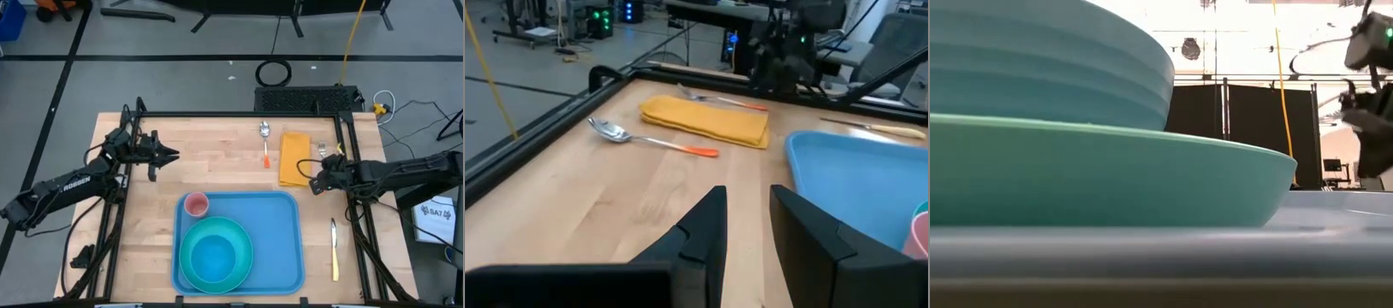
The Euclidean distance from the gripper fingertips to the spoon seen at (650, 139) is 0.389m.
